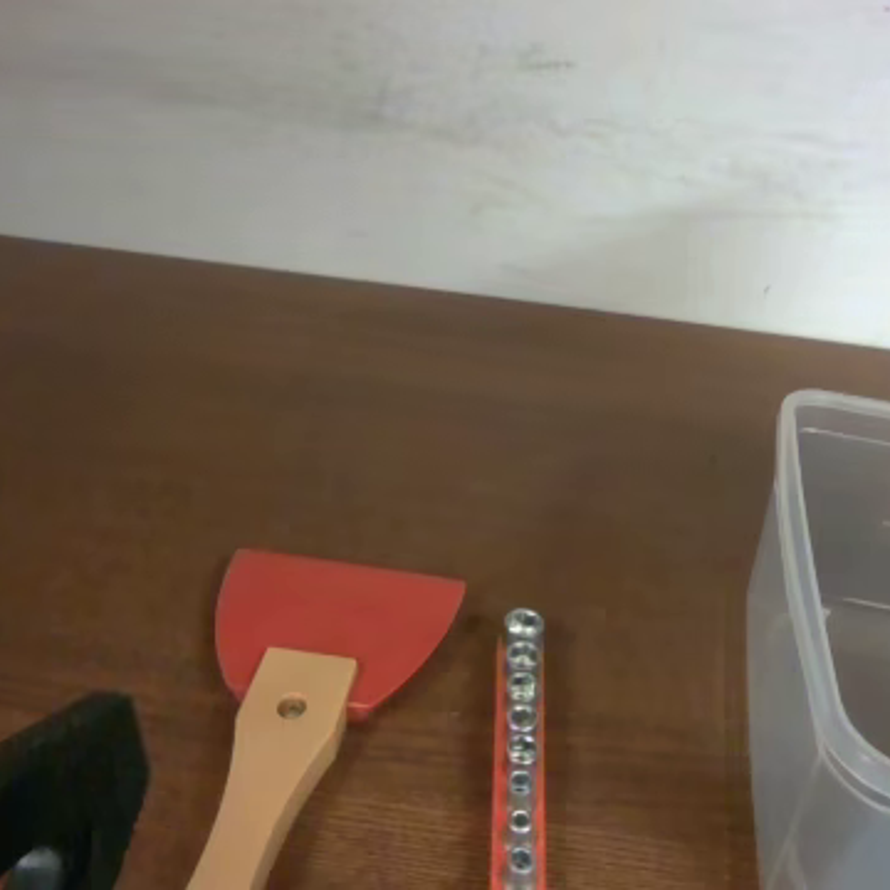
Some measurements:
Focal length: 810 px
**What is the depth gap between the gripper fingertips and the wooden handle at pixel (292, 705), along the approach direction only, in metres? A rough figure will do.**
0.14 metres

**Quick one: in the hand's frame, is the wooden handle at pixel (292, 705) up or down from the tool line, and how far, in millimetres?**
129 millimetres down

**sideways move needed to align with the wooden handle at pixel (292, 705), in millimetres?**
80 millimetres to the left

